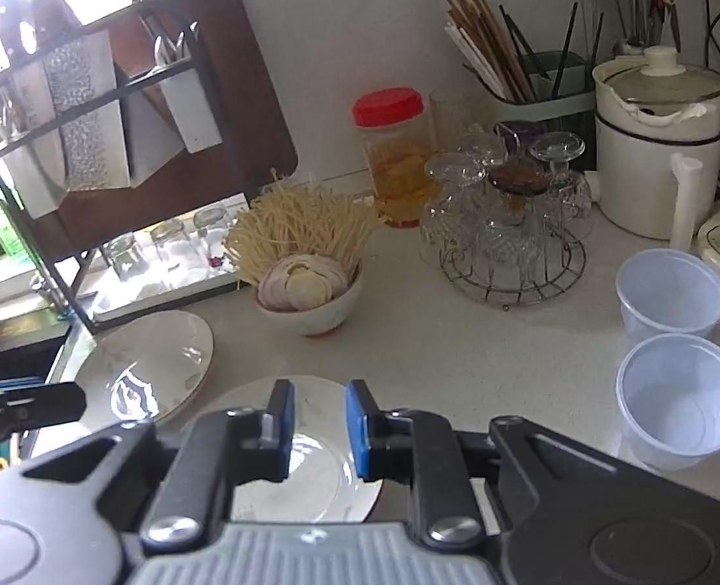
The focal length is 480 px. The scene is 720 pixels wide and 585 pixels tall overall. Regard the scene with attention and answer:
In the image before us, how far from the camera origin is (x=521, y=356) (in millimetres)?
438

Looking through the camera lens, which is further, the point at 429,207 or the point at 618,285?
the point at 429,207

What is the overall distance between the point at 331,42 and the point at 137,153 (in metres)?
0.298

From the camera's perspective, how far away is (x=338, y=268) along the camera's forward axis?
1.483 feet

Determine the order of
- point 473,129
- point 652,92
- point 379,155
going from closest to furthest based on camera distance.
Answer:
1. point 652,92
2. point 473,129
3. point 379,155

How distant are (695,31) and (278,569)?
3.144 ft

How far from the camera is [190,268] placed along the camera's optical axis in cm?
64.4

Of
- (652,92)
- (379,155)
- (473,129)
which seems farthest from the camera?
(379,155)

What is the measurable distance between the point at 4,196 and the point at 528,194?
58.8 cm

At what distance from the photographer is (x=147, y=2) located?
431 mm

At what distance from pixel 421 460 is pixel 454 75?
2.170 feet

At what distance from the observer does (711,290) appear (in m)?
0.384

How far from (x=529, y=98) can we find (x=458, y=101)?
0.098 m

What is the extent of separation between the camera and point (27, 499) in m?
0.052

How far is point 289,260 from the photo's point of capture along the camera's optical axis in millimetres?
459

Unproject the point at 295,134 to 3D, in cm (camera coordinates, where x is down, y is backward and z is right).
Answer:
(-22.7, -65.8, -9.0)

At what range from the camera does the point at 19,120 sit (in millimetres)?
426

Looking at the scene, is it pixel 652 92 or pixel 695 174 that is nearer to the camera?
pixel 695 174

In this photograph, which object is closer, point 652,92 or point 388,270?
point 652,92

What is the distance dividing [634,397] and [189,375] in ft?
1.458

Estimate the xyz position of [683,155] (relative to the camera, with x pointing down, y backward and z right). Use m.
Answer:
(-0.143, -0.423, 0.359)

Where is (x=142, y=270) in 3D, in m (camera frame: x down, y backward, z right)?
(-0.031, -0.652, -0.318)

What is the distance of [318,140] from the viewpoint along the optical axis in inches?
26.32
